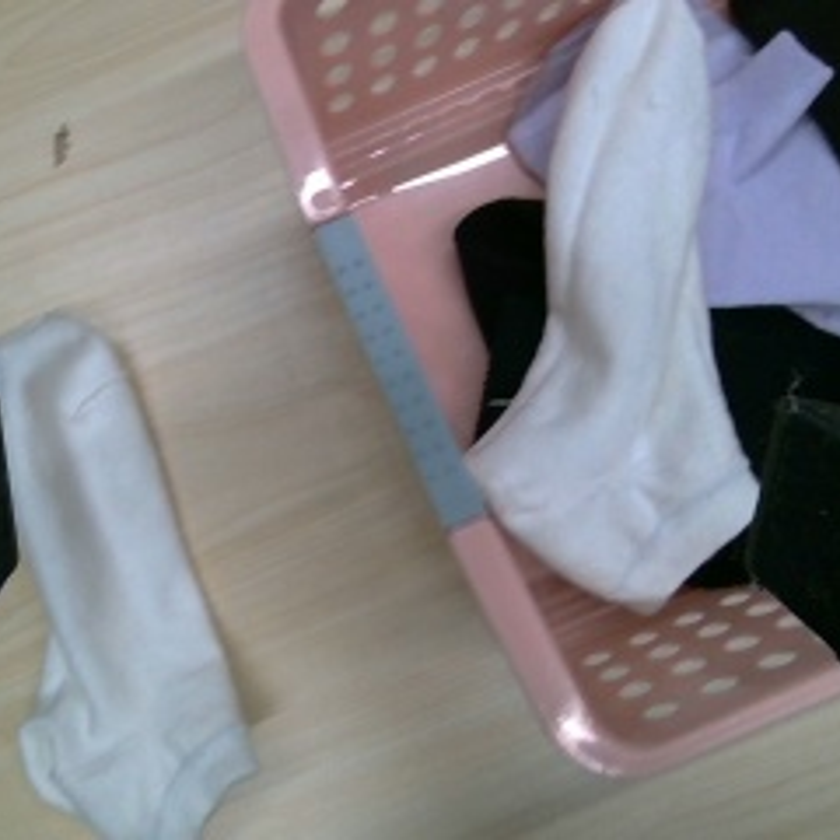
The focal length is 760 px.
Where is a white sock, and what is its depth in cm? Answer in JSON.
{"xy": [610, 463], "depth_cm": 21.8}
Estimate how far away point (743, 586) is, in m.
0.23
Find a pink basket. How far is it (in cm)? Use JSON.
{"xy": [386, 78], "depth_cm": 24.7}
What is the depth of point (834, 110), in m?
0.24
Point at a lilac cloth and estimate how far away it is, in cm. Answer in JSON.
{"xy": [796, 253], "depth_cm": 24.3}
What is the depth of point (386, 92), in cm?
25.4
